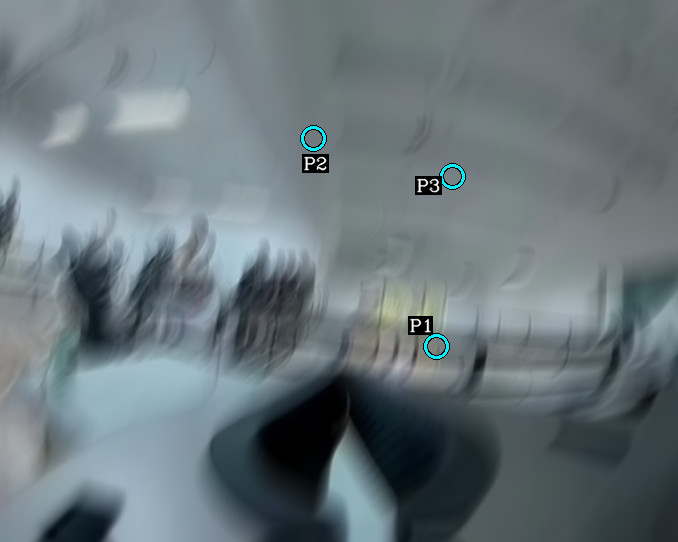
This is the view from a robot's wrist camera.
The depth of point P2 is 227 cm.
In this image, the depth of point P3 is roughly 378 cm.
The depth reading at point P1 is 125 cm.
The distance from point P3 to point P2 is 276 cm.
